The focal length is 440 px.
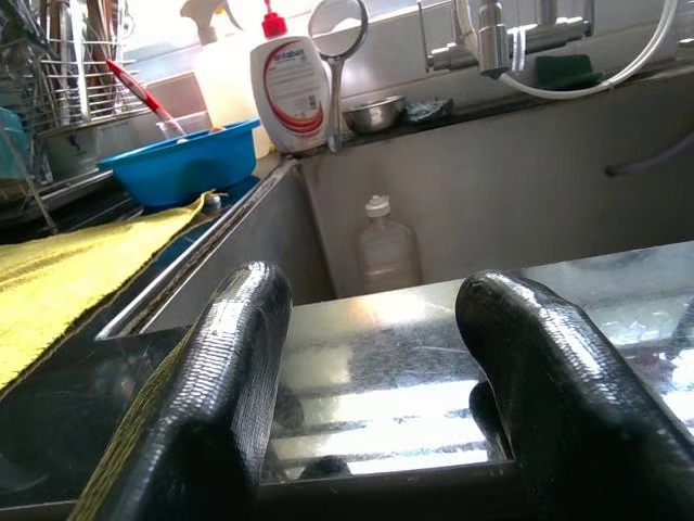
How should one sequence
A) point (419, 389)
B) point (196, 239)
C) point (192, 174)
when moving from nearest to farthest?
point (419, 389) < point (196, 239) < point (192, 174)

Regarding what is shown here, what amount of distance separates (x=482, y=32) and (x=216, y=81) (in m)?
0.35

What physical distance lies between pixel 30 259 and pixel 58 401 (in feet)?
0.82

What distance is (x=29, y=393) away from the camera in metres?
0.16

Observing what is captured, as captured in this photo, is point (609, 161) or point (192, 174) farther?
point (609, 161)

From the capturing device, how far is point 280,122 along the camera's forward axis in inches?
21.25

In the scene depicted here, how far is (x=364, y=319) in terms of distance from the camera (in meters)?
0.14

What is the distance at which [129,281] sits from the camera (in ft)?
0.82

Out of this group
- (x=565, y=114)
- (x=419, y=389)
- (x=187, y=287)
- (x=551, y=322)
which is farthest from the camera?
(x=565, y=114)

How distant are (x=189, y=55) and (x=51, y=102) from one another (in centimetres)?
19.0

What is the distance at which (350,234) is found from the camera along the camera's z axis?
23.56 inches

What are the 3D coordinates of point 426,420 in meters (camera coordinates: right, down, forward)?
(0.016, 0.035, 0.096)

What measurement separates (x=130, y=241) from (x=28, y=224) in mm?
258

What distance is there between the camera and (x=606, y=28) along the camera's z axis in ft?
1.72

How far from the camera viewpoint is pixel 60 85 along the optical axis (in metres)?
0.45

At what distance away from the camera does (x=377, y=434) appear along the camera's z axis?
9.5 cm

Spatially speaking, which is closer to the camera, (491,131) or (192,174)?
(192,174)

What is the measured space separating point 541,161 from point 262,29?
0.38 meters

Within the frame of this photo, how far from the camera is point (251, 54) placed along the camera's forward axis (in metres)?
0.52

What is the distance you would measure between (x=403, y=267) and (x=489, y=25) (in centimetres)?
27.9

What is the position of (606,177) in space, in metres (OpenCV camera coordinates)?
(0.315, -0.104, 0.540)

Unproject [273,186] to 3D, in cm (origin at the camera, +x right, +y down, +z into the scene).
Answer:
(-8.1, -7.7, 44.7)
